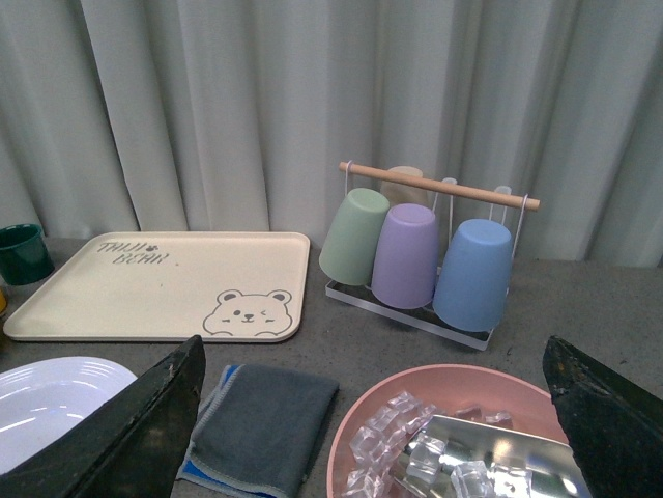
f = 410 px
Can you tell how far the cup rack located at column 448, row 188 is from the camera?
Around 51.1 centimeters
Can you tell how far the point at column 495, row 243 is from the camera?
Around 40.6 centimeters
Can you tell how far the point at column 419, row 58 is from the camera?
Around 56.3 centimeters
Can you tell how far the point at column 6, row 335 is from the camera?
Around 52.1 centimeters
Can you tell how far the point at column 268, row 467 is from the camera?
Around 35.6 centimeters
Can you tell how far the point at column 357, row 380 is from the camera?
Around 46.1 centimeters
